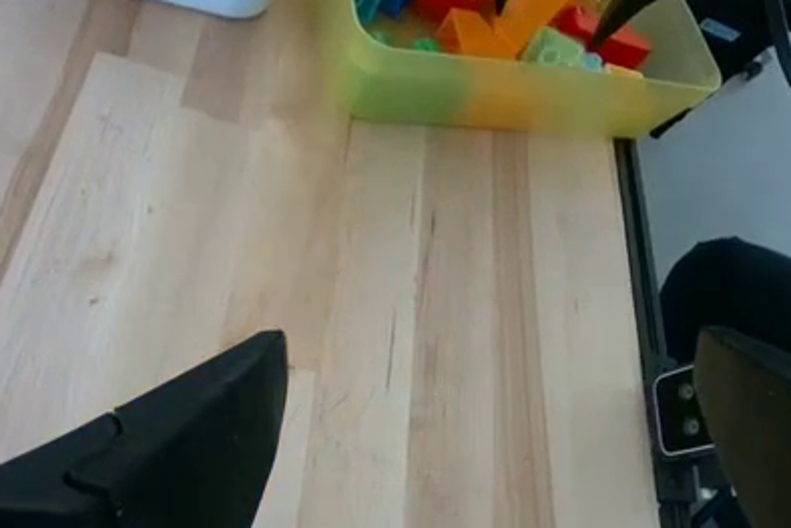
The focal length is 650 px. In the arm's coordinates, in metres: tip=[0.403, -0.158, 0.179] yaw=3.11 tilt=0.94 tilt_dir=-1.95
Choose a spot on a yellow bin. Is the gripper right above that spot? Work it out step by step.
Yellow bin: at (394, 85)
Where the gripper would land: (265, 500)
Error right in the image ≈ 0.034 m
Error up in the image ≈ 0.201 m
Image right, in the arm's axes = (cos(yaw), sin(yaw)) = (cos(3.11), sin(3.11)) = (-1.000, 0.032)
Image up, in the arm's axes = (-sin(yaw), cos(yaw)) = (-0.032, -1.000)
Move = error right × image right + error up × image up = 0.034 × (-1.000, 0.032) + 0.201 × (-0.032, -1.000) = (-0.040, -0.200) m
Goal = tip + move = (0.403, -0.158) + (-0.040, -0.200) = (0.363, -0.358) m
Length of the move = √((-0.040)² + (-0.200)²) = 0.204 m
Lined up (within 0.02 m)? 0.204 ≥ 0.02, so no
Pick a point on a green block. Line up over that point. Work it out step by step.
Green block: at (559, 45)
Where the gripper would land: (265, 500)
Error right in the image ≈ 0.140 m
Error up in the image ≈ 0.269 m
Image right, in the arm's axes = (cos(yaw), sin(yaw)) = (cos(3.11), sin(3.11)) = (-1.000, 0.032)
Image up, in the arm's axes = (-sin(yaw), cos(yaw)) = (-0.032, -1.000)
Move = error right × image right + error up × image up = 0.140 × (-1.000, 0.032) + 0.269 × (-0.032, -1.000) = (-0.149, -0.265) m
Goal = tip + move = (0.403, -0.158) + (-0.149, -0.265) = (0.254, -0.423) m
Length of the move = √((-0.149)² + (-0.265)²) = 0.304 m
Lined up before moving (within 0.02 m)? 0.304 ≥ 0.02, so no
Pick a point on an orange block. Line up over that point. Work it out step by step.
Orange block: at (464, 35)
Where the gripper would land: (265, 500)
Error right in the image ≈ 0.079 m
Error up in the image ≈ 0.263 m
Image right, in the arm's axes = (cos(yaw), sin(yaw)) = (cos(3.11), sin(3.11)) = (-1.000, 0.032)
Image up, in the arm's axes = (-sin(yaw), cos(yaw)) = (-0.032, -1.000)
Move = error right × image right + error up × image up = 0.079 × (-1.000, 0.032) + 0.263 × (-0.032, -1.000) = (-0.087, -0.260) m
Goal = tip + move = (0.403, -0.158) + (-0.087, -0.260) = (0.316, -0.418) m
Length of the move = √((-0.087)² + (-0.260)²) = 0.274 m
Lined up before moving (within 0.02 m)? 0.274 ≥ 0.02, so no
